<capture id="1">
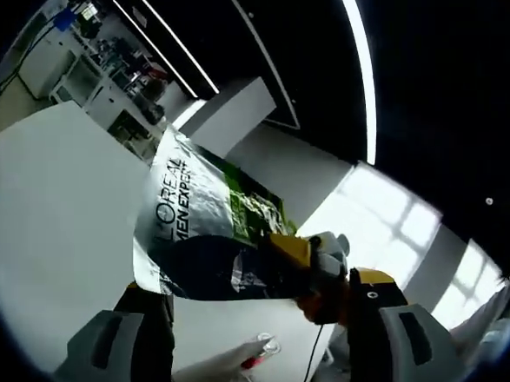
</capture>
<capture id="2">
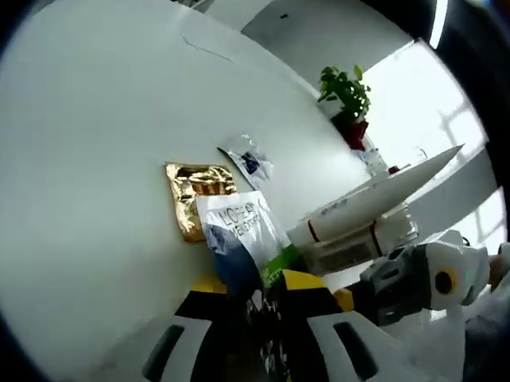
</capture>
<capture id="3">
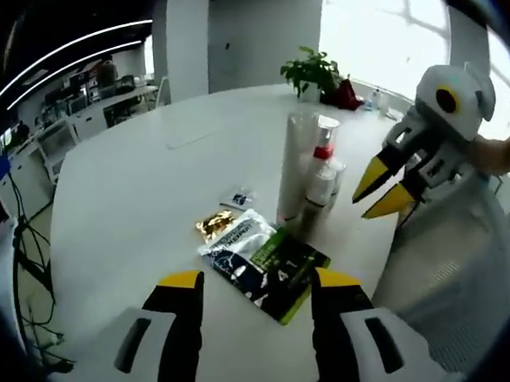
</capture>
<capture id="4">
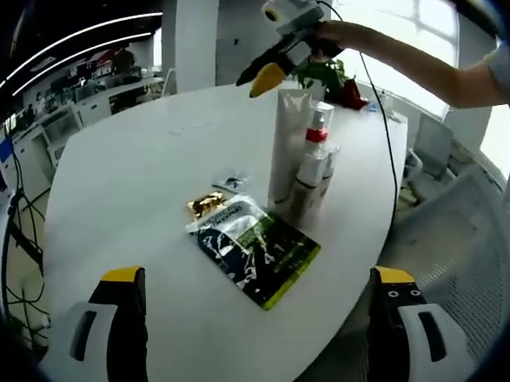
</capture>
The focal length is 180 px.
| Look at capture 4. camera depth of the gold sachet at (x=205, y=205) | 0.29 m |
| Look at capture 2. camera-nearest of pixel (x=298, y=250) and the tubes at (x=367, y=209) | the tubes at (x=367, y=209) |
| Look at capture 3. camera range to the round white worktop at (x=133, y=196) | 0.34 m |
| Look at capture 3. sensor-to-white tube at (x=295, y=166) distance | 0.20 m |
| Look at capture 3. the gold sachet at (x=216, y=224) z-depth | 0.29 m |
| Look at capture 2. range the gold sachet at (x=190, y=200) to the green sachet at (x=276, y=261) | 0.09 m |
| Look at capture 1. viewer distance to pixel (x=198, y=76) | 4.32 m |
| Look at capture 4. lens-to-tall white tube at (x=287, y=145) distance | 0.20 m |
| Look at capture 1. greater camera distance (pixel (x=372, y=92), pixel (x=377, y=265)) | pixel (x=377, y=265) |
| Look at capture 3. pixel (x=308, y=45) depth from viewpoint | 1.87 m |
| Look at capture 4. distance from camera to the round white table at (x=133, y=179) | 0.33 m |
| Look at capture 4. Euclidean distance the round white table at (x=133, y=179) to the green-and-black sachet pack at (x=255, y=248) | 0.30 m |
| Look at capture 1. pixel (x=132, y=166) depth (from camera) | 0.71 m |
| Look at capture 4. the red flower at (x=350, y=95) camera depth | 0.90 m |
